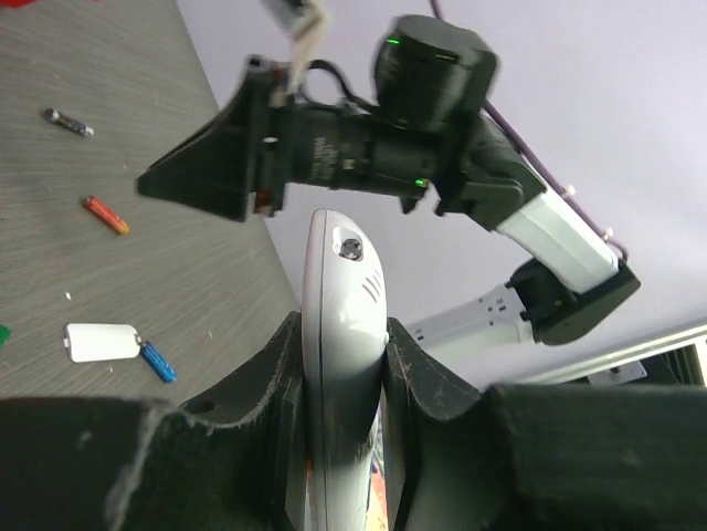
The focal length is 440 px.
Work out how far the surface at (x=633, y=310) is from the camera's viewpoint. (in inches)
33.4

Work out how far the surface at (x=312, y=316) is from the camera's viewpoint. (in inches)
3.6

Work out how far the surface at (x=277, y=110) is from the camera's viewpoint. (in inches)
10.5

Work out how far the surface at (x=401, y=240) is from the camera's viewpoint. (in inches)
33.2

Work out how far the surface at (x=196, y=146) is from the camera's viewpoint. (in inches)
11.0

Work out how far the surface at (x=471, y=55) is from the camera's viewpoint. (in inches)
10.1

